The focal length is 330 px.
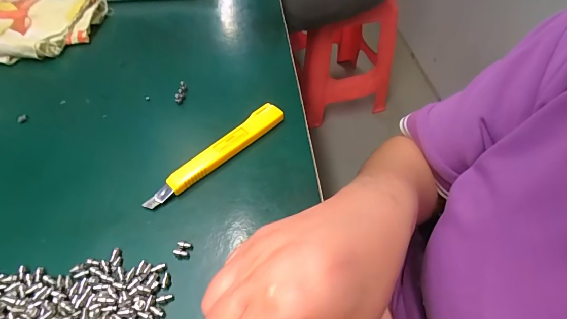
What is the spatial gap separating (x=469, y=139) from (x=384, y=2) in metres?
0.92

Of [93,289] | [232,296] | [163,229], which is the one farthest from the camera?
[163,229]

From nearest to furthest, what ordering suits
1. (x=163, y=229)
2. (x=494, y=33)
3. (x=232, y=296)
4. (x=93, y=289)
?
(x=232, y=296), (x=93, y=289), (x=163, y=229), (x=494, y=33)

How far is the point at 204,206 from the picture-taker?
25.2 centimetres

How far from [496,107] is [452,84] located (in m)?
1.46

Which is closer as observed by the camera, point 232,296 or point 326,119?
point 232,296

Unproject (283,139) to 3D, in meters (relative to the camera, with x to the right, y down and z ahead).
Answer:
(0.000, -0.017, 0.291)

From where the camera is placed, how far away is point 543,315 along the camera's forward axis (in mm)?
176

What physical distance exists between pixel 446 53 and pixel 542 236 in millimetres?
1426

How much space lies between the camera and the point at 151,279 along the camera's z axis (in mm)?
218

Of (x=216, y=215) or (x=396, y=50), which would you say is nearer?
(x=216, y=215)

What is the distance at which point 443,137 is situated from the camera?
281 millimetres

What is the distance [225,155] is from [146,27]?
0.27 meters

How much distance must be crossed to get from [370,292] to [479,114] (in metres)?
0.17

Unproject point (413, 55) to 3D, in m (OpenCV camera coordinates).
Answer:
(0.517, -0.414, 1.328)

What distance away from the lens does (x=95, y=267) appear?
0.22 meters

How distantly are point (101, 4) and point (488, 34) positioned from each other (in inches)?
60.90

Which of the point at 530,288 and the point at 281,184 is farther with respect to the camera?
the point at 281,184

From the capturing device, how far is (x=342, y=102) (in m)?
1.26

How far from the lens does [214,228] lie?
241mm

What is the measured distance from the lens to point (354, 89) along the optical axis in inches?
48.62

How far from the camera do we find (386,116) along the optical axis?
4.653ft

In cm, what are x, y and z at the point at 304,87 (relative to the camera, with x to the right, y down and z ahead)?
(7.7, -26.1, 121.7)
